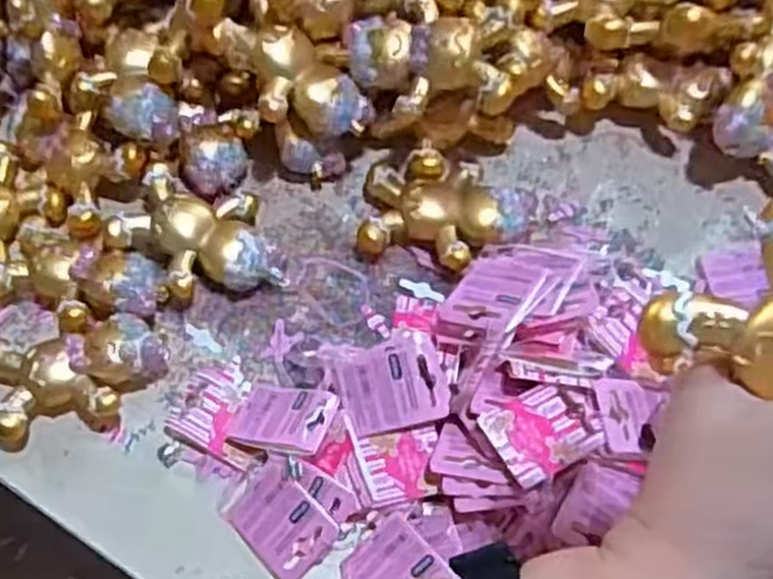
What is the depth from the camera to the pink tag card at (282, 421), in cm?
48.4
